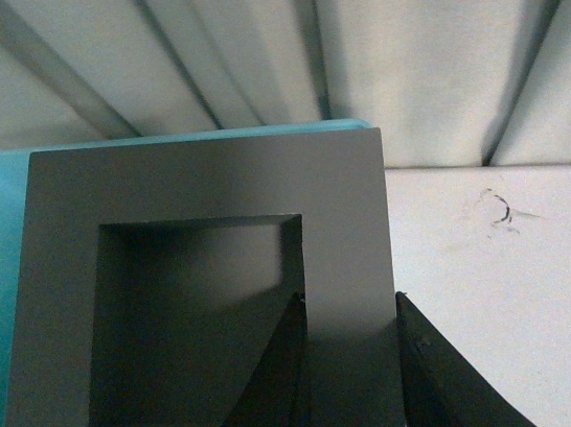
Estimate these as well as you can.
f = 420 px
[request] What's the length of the vector from the point at (315,302) to the wall @ (345,214) (centimeters)?
[reply] 2.0 centimeters
[request] Now determine: the point at (448,411) or the wall @ (345,214), which is farther from the camera?
[A] the wall @ (345,214)
[B] the point at (448,411)
[reply] [A]
[request] At what distance from the camera does the point at (379,406) appear?
[A] 8.3 centimeters
[B] 12.5 centimeters
[reply] [A]
[request] What distance separates the point at (49,368) from the camera?
[A] 2.0 centimeters
[B] 9.2 centimeters
[C] 4.3 centimeters
[reply] [B]
